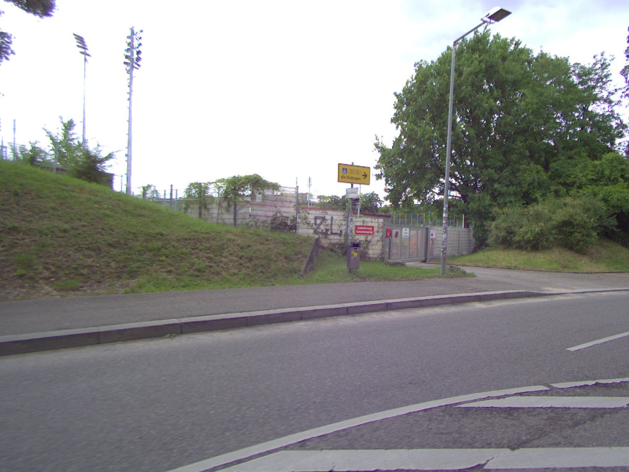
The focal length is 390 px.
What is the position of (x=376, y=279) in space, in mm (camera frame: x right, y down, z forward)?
(1894, 1259, 11657)

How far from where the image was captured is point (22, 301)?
23.4ft

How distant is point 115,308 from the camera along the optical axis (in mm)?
6731

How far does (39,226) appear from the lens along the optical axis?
10.3 m

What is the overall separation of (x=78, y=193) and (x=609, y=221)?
25214mm

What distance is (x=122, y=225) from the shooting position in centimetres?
1154

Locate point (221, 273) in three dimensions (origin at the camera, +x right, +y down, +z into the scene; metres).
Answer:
(-2.61, 1.01, 11.06)

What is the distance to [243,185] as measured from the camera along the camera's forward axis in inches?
569

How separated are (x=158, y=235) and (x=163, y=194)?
26.0ft

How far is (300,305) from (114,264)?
17.8 ft

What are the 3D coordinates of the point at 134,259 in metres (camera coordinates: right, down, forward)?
(-4.66, 0.58, 10.39)

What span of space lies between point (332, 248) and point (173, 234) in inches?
270

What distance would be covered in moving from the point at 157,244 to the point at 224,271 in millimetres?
2019

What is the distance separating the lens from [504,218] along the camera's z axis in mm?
22126

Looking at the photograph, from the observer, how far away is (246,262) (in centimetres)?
1195

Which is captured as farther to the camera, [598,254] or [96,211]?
[598,254]

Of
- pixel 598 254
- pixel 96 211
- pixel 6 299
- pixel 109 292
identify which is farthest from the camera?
pixel 598 254

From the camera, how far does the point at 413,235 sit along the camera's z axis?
69.2 ft

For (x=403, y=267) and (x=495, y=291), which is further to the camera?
(x=403, y=267)

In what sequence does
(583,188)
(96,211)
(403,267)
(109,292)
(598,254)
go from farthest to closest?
1. (583,188)
2. (598,254)
3. (403,267)
4. (96,211)
5. (109,292)

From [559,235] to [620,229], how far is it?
5956mm

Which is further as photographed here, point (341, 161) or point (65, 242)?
point (341, 161)

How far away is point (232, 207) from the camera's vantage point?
15.2 m
